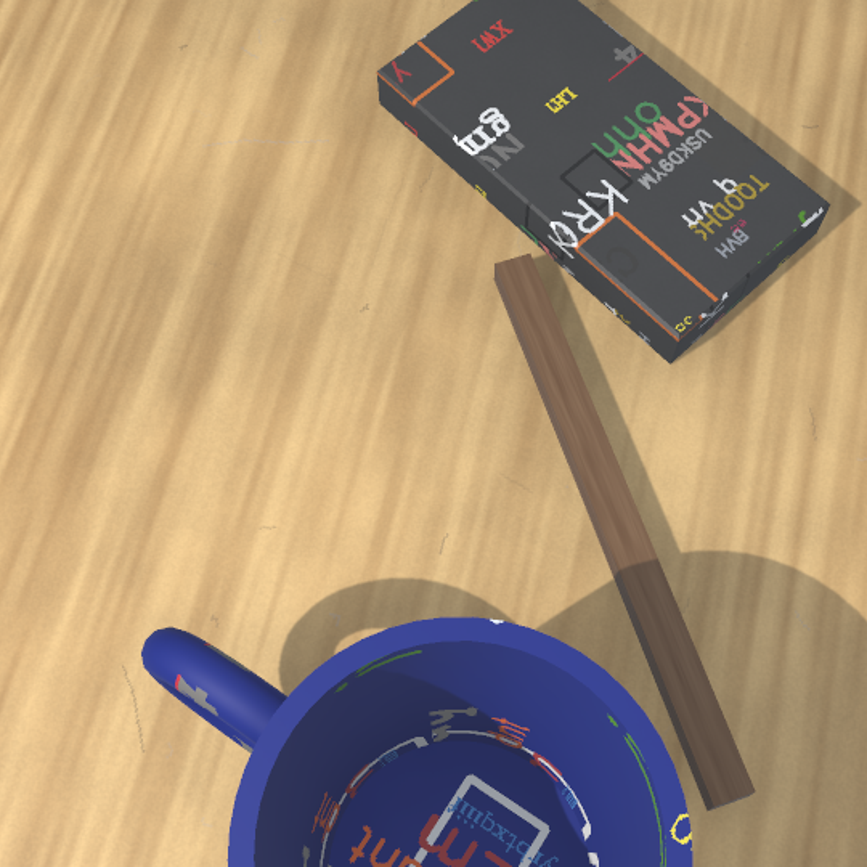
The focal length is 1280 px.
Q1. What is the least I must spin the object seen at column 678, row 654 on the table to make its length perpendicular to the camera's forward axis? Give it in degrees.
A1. 72°

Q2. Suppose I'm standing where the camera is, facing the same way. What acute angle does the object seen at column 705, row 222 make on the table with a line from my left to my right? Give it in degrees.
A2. 47°

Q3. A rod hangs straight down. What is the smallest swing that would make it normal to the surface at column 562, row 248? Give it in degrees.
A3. 89°

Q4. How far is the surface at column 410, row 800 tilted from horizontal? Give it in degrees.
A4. 0°

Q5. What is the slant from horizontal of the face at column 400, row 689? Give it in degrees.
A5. 86°

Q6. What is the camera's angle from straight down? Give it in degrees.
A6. 23°

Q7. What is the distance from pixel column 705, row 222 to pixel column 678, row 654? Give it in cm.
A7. 10.8 centimeters

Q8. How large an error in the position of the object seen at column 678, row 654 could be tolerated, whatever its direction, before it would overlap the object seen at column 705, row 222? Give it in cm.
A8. 0.6 centimeters

